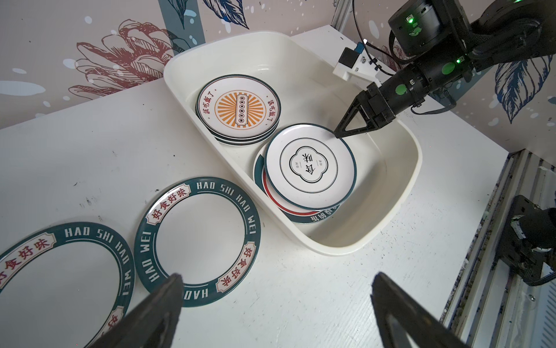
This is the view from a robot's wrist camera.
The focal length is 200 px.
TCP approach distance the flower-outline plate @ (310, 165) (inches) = 11.6
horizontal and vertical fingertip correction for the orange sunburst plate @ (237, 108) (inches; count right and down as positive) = [-3.2, -0.3]
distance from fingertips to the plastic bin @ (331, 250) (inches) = 6.7
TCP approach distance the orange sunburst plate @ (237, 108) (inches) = 15.2
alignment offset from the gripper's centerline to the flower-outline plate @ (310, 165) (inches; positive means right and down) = [2.8, 3.2]
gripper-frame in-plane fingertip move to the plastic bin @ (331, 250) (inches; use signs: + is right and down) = [2.8, 4.2]
